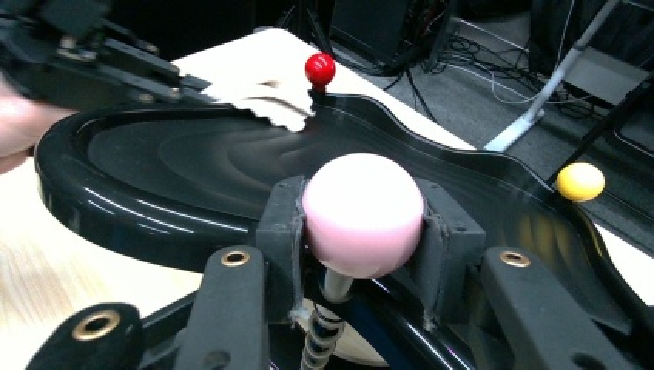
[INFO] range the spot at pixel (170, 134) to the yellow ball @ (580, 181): 30.6 centimeters
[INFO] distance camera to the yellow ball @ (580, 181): 26.9 centimeters
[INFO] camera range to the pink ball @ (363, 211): 7.7 centimeters
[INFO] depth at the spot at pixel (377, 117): 34.0 centimeters
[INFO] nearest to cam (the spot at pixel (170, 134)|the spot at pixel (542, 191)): The spot at pixel (170, 134)
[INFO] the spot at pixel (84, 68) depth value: 19.3 centimeters
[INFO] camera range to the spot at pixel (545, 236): 25.3 centimeters
